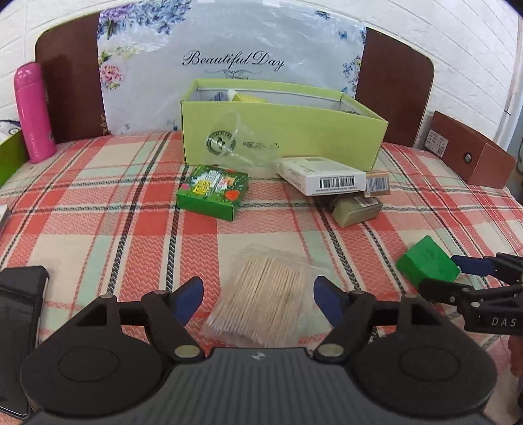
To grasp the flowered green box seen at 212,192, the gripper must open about 6 cm.
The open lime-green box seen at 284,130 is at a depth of 28 cm.
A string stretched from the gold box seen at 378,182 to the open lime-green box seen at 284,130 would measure 13 cm.
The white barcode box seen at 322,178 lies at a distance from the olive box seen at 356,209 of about 6 cm.
